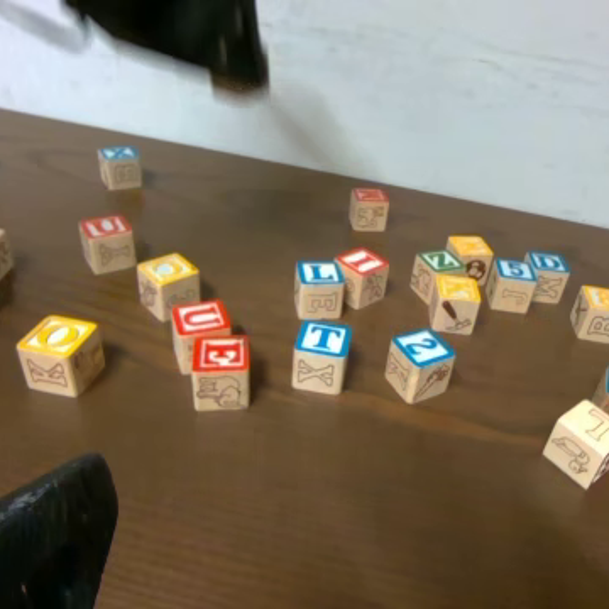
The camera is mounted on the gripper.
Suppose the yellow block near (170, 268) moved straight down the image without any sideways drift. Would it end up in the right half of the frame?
no
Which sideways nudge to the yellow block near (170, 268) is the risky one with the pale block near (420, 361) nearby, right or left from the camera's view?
right
